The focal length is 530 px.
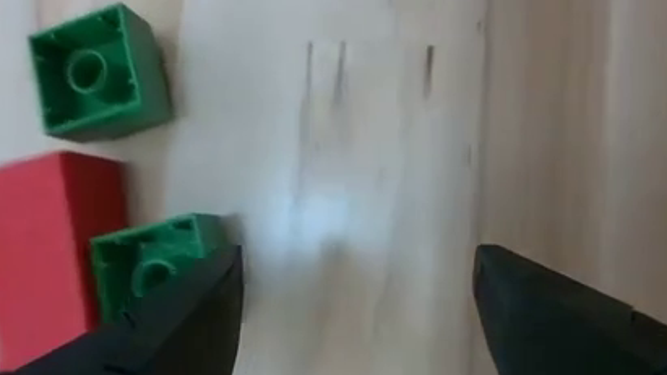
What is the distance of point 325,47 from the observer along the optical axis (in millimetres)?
163

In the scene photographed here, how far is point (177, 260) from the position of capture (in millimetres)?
145

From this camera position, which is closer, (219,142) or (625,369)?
(625,369)

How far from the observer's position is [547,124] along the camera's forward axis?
152 mm

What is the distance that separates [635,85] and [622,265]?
0.166ft

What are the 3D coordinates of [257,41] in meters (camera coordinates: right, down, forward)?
(-0.025, -0.047, 0.167)

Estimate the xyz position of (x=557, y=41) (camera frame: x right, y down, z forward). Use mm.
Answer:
(65, -42, 153)

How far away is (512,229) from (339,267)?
0.166 ft

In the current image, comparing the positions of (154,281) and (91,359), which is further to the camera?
(154,281)

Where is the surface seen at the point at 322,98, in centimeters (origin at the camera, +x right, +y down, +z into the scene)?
(-0.4, -2.8, 16.2)

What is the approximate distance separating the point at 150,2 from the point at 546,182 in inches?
5.44

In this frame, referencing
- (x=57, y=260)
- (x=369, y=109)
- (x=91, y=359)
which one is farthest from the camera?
(x=369, y=109)

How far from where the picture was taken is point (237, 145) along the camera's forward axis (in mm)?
165

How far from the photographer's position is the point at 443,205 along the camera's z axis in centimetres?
15.5

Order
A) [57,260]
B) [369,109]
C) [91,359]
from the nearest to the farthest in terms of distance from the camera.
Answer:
[91,359] < [57,260] < [369,109]

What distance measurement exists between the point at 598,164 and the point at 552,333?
86 mm

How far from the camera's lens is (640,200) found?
14.7cm

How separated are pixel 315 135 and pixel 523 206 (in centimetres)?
6.4

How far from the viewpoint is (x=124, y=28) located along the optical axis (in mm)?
148

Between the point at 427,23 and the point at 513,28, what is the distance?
0.082 ft

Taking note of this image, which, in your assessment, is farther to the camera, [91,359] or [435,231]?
[435,231]

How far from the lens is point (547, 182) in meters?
0.151

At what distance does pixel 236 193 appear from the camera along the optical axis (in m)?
0.164
